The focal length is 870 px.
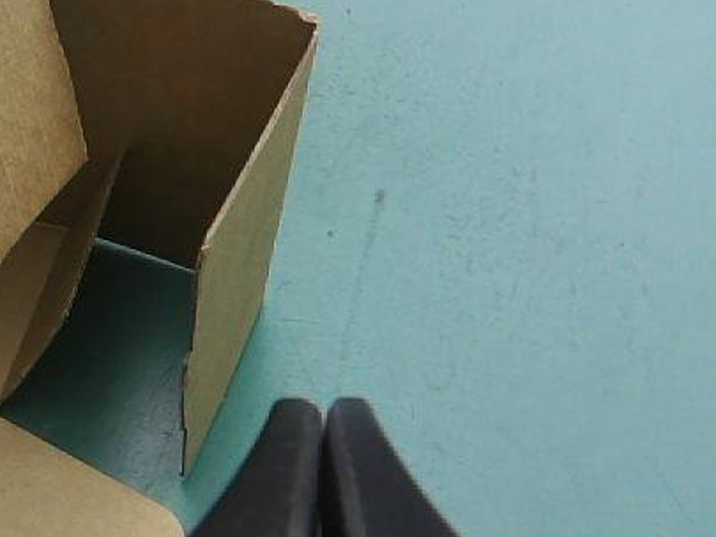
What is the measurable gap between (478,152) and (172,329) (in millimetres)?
204

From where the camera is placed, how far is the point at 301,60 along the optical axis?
0.891 ft

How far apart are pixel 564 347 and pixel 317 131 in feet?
0.585

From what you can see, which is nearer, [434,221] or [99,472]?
[99,472]

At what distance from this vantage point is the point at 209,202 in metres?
0.369

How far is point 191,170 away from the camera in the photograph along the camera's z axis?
13.79 inches

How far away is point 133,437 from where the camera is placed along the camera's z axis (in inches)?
15.14

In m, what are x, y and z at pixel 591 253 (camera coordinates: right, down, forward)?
(0.124, -0.008, 0.476)

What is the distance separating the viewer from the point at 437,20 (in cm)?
55.6

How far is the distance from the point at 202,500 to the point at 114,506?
1.44 inches

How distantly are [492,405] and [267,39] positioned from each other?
8.59 inches

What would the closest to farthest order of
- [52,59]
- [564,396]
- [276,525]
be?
[276,525], [52,59], [564,396]

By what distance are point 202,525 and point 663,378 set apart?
0.393 meters

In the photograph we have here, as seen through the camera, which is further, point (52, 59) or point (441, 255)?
point (441, 255)

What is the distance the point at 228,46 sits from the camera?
0.285 metres

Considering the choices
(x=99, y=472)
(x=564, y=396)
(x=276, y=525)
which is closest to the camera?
(x=276, y=525)

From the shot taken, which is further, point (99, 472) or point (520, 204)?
point (520, 204)

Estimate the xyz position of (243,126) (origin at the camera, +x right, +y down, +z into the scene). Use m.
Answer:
(-0.042, -0.053, 0.318)

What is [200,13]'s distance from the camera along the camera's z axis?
27.5cm

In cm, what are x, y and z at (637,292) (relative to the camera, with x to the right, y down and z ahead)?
(14.5, 1.2, 46.7)

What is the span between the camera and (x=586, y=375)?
437 mm

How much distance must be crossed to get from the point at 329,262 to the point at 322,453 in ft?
1.136

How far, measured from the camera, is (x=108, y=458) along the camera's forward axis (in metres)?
0.378
